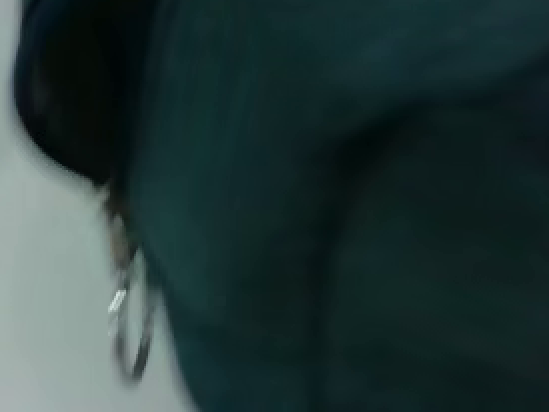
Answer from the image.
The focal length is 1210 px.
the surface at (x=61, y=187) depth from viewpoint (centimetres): 37.1
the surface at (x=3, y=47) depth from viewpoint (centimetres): 40.9
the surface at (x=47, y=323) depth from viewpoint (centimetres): 34.1
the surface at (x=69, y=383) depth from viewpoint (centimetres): 32.8
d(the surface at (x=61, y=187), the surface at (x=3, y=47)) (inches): 2.6
